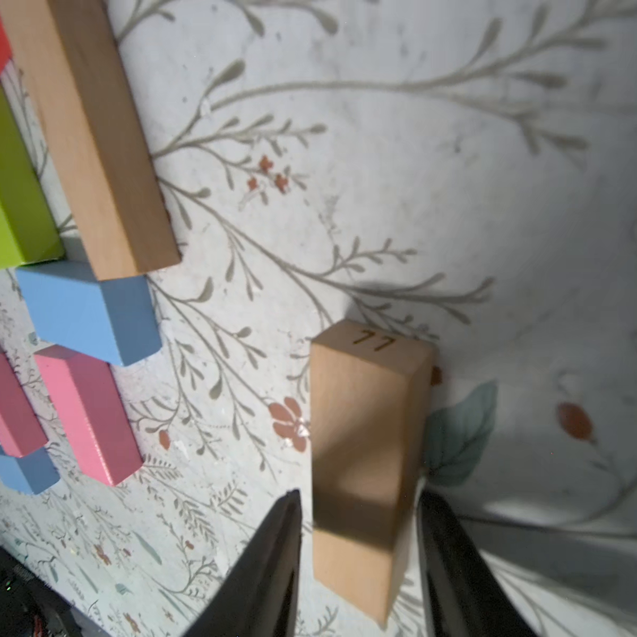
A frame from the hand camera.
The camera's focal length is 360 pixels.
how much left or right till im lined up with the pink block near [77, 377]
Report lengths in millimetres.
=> 120 mm left
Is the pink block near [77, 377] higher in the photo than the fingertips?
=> yes
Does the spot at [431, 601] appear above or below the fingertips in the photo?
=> below
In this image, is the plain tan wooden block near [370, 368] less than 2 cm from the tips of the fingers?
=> no
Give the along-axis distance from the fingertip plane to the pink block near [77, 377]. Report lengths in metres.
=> 0.057 m
